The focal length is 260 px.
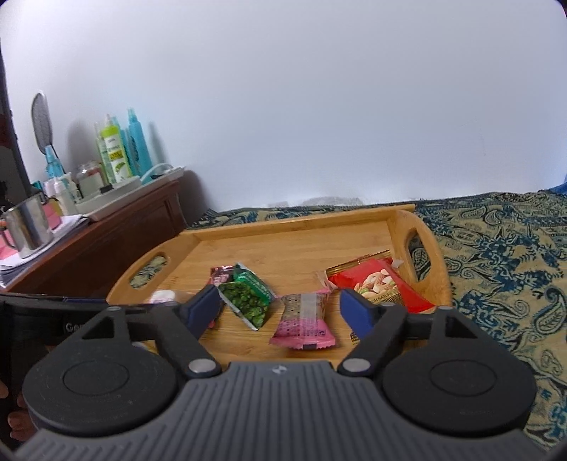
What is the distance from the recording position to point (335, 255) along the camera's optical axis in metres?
0.297

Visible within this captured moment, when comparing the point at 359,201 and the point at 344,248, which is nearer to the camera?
the point at 344,248

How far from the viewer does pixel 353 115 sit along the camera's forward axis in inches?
18.22

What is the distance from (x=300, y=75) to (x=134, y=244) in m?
0.467

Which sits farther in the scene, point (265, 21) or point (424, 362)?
point (265, 21)

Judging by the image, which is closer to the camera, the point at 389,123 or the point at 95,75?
the point at 389,123

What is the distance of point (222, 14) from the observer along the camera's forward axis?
0.435 m

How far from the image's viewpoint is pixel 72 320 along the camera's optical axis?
0.108 metres

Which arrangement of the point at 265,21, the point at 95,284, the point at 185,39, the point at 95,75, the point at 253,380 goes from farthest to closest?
the point at 95,75, the point at 185,39, the point at 265,21, the point at 95,284, the point at 253,380

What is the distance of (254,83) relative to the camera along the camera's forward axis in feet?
1.630

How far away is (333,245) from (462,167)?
0.343 meters

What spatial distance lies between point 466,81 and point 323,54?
0.931 feet

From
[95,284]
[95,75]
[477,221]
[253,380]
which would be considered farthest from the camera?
[95,75]

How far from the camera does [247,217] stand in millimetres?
456

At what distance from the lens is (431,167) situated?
450 millimetres

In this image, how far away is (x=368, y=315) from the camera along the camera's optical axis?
93 millimetres

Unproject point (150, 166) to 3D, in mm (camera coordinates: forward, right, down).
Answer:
(622, -340, -155)

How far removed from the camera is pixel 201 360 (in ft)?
0.192

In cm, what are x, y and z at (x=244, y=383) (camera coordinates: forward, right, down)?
(5.0, -0.8, 3.5)

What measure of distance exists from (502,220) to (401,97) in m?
0.283

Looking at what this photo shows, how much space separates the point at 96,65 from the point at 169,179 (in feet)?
1.796

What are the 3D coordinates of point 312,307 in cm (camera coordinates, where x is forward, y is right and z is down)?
(19.0, 2.4, 6.1)

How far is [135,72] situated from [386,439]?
0.826 meters
